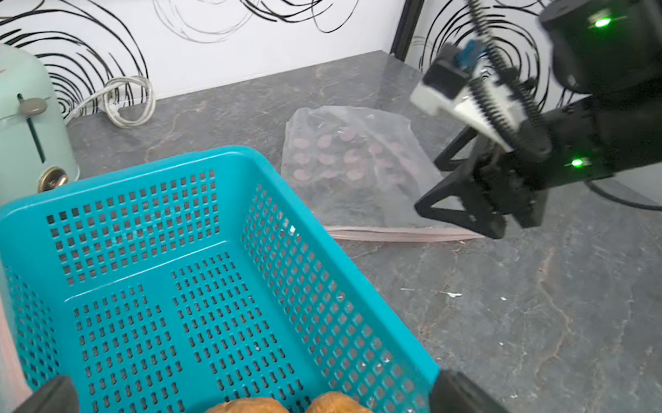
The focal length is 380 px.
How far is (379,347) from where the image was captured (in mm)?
303

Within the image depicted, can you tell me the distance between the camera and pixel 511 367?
42.7cm

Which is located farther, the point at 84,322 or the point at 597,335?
the point at 597,335

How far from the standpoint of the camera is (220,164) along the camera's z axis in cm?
39.1

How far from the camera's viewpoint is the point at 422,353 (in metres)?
0.287

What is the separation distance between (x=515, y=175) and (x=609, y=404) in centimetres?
22.9

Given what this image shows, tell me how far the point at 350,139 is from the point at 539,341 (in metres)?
0.330

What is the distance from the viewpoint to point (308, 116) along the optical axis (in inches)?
24.35

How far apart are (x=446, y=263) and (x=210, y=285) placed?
283 millimetres

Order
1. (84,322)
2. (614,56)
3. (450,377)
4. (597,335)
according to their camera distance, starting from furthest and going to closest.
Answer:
(597,335) → (84,322) → (614,56) → (450,377)

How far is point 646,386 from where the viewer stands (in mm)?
449

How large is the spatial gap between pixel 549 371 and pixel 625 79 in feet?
0.890

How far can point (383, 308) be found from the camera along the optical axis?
1.000ft

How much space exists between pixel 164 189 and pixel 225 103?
0.335 m

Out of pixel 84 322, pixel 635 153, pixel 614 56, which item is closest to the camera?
pixel 614 56

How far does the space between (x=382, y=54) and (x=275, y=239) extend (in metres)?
0.683

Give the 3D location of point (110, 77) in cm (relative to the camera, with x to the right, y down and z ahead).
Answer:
(-36.3, -19.9, 56.1)

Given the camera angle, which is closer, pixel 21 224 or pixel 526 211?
pixel 21 224

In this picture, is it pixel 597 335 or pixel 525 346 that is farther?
pixel 597 335

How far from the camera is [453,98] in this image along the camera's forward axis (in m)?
0.337

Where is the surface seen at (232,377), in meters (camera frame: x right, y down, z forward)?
(-0.090, 0.142, 0.339)

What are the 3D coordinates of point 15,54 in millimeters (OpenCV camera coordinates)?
(-327, -148, 333)

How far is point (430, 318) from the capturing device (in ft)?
1.454
